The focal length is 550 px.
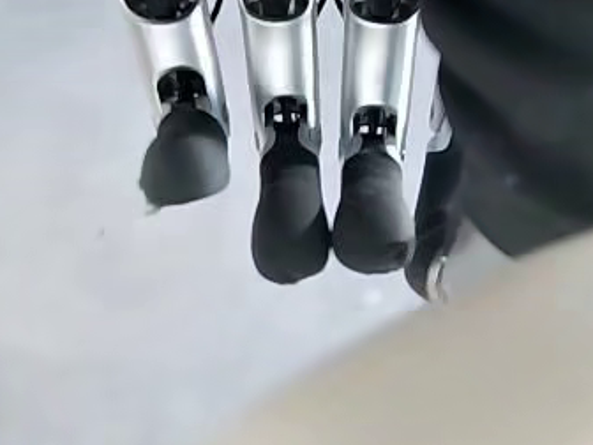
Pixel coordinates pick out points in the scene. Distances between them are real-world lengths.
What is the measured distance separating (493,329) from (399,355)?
3.0 centimetres

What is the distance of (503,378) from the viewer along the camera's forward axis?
0.195 feet

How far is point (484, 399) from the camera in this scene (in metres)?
0.059

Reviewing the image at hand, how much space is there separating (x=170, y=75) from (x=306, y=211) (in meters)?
0.051

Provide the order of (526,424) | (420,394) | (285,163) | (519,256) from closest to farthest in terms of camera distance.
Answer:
(526,424)
(420,394)
(519,256)
(285,163)

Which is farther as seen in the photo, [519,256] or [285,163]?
[285,163]

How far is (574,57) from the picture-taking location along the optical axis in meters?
0.059

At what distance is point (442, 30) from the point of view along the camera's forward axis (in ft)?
0.253

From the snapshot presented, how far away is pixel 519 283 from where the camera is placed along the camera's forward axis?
0.213 ft

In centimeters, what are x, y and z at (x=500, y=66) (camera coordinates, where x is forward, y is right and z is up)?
(7.1, 2.8, 2.1)

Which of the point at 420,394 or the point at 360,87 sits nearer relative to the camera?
the point at 420,394

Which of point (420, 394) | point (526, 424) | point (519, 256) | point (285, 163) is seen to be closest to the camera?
point (526, 424)

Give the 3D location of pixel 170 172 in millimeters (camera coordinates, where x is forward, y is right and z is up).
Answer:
(144, -32, 13)

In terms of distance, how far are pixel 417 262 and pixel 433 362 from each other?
2.51 inches

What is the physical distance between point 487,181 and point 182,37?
8.3 cm

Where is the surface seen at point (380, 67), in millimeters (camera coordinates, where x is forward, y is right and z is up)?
(138, 22, 40)

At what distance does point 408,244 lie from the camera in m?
0.145

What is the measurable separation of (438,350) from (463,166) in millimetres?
41

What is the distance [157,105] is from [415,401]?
104 mm

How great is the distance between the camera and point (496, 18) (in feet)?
0.210

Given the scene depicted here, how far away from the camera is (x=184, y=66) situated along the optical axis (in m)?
0.143

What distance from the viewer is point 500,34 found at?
66mm

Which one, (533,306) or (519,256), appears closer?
(533,306)
